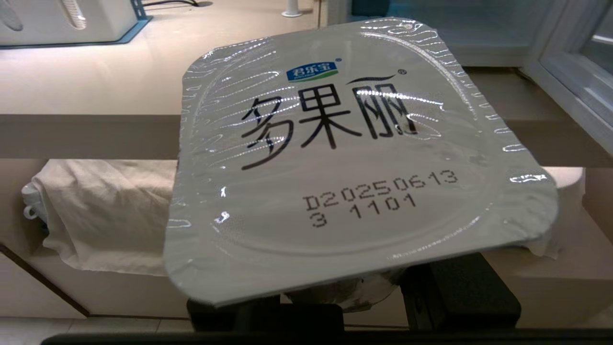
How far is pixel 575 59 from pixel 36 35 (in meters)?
1.033

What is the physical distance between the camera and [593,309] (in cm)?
91.4

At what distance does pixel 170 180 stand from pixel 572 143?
848 mm

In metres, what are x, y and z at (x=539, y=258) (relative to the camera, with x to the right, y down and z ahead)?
(0.626, 0.228, 0.836)

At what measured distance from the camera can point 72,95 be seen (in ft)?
1.768

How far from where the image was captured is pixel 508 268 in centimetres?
82.0

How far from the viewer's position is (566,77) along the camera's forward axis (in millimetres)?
433

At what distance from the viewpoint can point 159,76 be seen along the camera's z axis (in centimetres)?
58.1

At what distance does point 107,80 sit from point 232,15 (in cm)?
40.0

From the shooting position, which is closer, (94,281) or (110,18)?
(110,18)

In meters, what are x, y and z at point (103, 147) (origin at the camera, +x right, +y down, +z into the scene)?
(-0.354, -0.045, 0.539)

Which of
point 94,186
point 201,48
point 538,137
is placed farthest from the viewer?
point 94,186

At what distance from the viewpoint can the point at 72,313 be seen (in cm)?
108.0

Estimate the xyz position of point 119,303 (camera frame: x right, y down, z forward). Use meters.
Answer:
(-0.630, 0.433, 1.036)

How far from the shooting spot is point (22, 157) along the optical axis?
1.874 feet

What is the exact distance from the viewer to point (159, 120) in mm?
494

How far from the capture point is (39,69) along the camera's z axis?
0.616m

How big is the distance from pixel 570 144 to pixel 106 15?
0.921m

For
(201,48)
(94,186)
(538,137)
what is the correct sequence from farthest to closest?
(94,186)
(201,48)
(538,137)

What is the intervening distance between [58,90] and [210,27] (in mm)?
371

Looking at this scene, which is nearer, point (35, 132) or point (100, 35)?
point (35, 132)

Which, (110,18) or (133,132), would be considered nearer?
(133,132)
